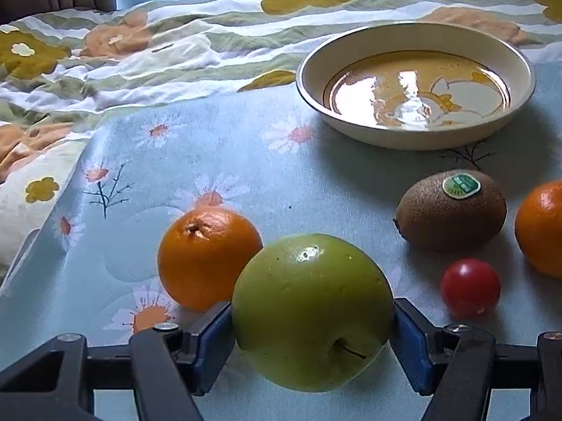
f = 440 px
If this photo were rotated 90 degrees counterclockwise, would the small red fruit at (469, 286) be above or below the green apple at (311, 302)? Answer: above
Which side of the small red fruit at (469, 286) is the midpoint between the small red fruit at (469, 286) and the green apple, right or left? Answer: left
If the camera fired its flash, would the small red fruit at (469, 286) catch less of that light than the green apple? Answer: yes
